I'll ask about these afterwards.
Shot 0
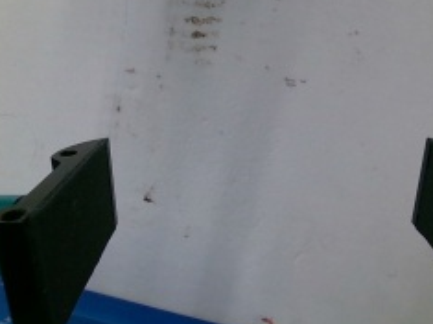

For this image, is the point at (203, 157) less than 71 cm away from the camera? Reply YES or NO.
YES.
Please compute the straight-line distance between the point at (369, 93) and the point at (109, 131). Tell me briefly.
Estimated: 20.6 cm.
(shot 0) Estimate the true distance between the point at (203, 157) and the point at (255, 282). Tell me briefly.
The distance is about 10.7 cm.
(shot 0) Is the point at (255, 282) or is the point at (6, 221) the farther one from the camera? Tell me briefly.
Probably the point at (255, 282).
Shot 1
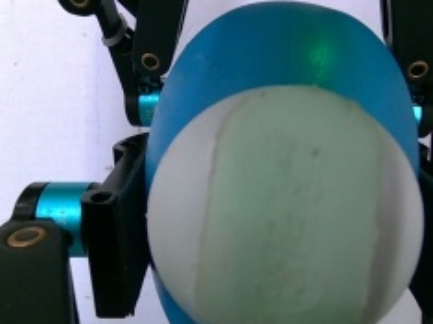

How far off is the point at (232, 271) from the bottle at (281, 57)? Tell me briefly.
approx 3.7 cm
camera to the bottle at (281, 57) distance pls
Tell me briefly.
It's 6.8 cm away.
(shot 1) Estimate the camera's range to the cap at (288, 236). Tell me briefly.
Around 6.5 cm.
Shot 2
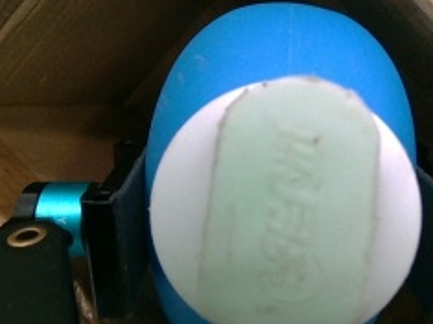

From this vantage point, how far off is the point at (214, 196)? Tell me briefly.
Roughly 6.5 cm.
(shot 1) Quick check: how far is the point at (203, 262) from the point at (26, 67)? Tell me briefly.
Best guess: 37.1 cm.
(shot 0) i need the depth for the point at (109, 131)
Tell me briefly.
Its depth is about 32.7 cm.
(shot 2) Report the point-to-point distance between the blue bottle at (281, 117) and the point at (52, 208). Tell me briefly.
About 4.8 cm apart.
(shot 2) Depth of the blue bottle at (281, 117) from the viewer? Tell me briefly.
Roughly 6.1 cm.
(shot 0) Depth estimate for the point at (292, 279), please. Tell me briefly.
Depth: 31.2 cm.
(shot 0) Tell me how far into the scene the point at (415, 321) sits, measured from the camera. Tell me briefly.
It's about 30.0 cm away.
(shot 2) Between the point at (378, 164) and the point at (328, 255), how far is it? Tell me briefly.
About 1.7 cm, straight-line.
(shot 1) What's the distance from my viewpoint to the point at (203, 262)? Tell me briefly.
Roughly 6.7 cm.
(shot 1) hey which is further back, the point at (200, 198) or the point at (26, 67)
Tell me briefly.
The point at (26, 67) lies farther out.
